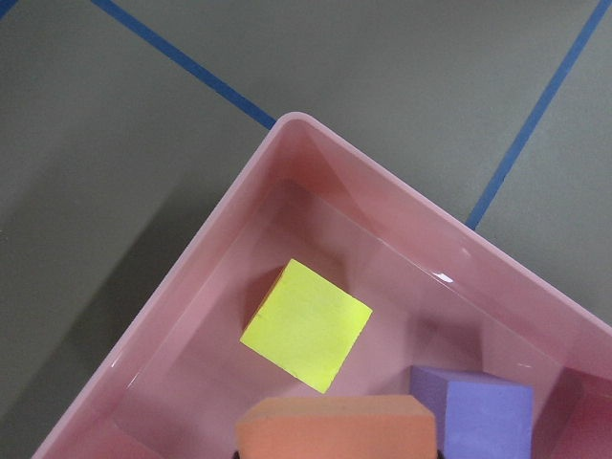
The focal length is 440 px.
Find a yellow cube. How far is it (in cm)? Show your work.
Position in the image: (307, 324)
Opposite edges: (264, 298), (348, 352)
Apparent span = sqrt((348 - 264)**2 + (352 - 298)**2) = 100 px
Physical span ~ 6.3 cm
Distance from the camera = focal length * physical span / apparent span = 440 * 6.3 / 100 = 27.7 cm
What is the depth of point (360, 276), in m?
0.35
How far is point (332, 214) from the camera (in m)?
0.35
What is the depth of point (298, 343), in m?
0.27
